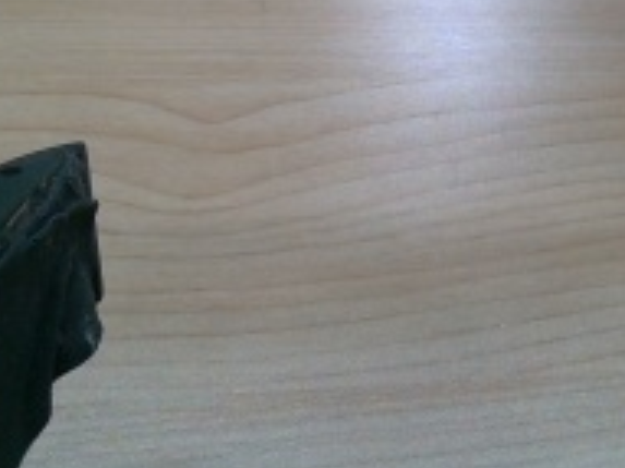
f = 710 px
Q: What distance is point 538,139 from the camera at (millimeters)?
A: 174 mm
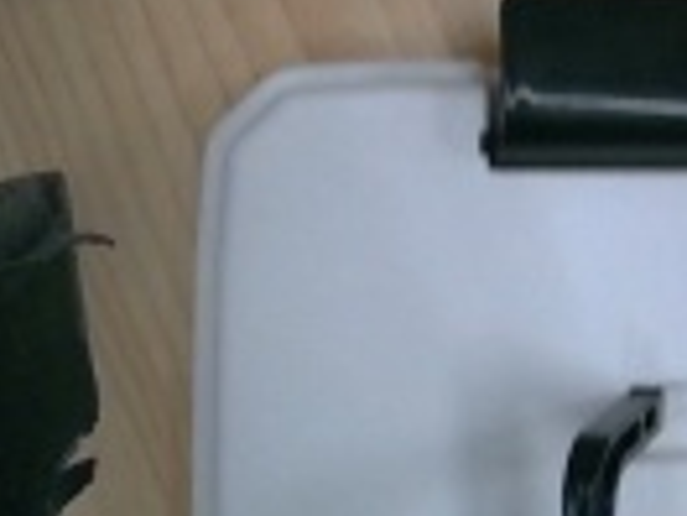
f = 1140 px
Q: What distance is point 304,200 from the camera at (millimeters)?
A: 223 mm
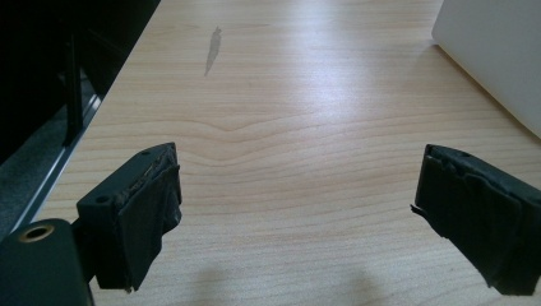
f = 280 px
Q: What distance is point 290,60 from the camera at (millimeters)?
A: 236 mm
